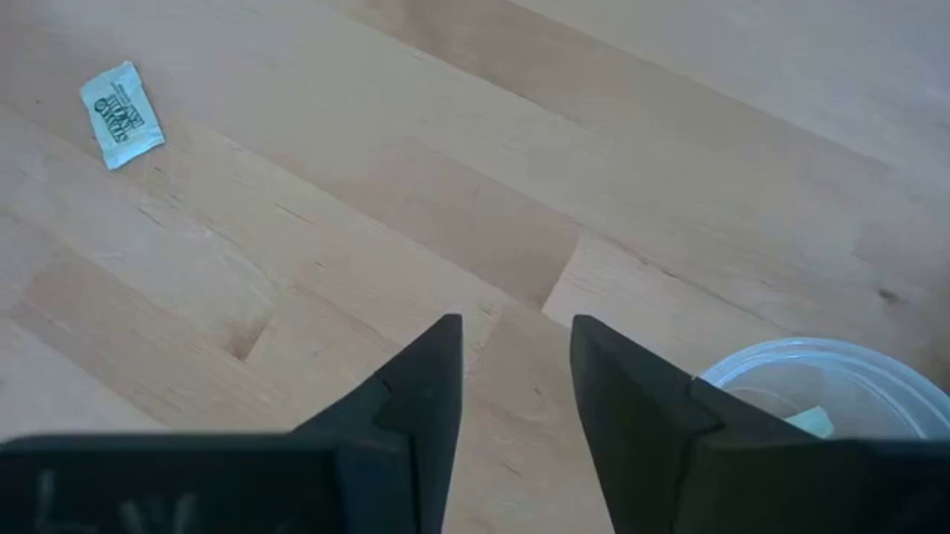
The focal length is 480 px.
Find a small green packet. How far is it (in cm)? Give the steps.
Location: (123, 119)
Edge pixels: (94, 125), (149, 103)
Size in the image = sqrt((149 - 94)^2 + (125 - 103)^2) = 59 px
Actual size ≈ 3.4 cm
Depth = focal length * actual size / size in the image = 480 * 3.4 / 59 = 27.7 cm
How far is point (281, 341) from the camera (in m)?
0.239
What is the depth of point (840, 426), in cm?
20.4
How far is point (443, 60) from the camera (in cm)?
26.2
